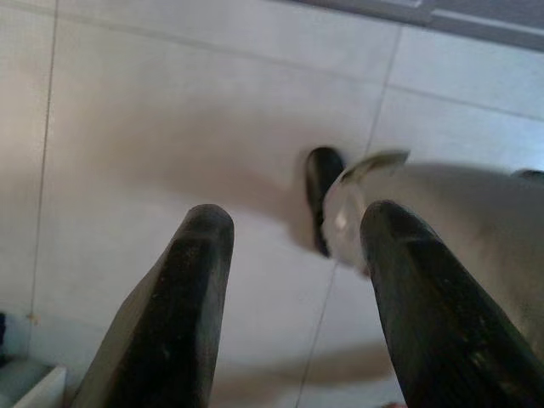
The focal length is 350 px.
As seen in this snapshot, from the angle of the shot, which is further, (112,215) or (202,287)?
(112,215)

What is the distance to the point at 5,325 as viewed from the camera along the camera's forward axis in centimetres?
68.8

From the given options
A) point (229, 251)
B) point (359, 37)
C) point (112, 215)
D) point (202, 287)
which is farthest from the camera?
point (112, 215)

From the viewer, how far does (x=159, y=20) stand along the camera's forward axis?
561mm

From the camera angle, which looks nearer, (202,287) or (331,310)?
(202,287)

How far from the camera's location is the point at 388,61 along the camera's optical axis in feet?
1.817

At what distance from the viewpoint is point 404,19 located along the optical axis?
0.540 m

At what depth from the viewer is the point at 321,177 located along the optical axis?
56.9 centimetres

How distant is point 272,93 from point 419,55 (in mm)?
247

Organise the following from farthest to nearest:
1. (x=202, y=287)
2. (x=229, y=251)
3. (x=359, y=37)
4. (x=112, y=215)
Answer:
(x=112, y=215) > (x=359, y=37) > (x=229, y=251) > (x=202, y=287)

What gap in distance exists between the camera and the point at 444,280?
0.064 metres

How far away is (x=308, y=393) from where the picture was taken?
0.683 meters

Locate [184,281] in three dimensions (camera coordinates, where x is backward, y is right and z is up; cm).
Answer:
(-6.2, -1.6, -1.5)

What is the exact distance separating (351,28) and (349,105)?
12.2cm

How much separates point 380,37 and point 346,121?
0.469 feet

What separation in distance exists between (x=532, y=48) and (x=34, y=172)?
880mm

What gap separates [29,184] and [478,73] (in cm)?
81.2

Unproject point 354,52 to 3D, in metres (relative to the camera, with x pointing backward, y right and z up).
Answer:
(-0.554, 0.134, 0.247)

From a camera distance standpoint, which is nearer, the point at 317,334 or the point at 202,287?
the point at 202,287

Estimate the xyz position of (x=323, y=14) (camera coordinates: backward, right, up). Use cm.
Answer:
(-54.6, 8.3, 30.5)

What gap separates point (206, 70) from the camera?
57.0cm

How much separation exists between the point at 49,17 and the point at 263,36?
0.364 meters

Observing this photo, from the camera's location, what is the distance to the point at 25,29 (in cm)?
57.8
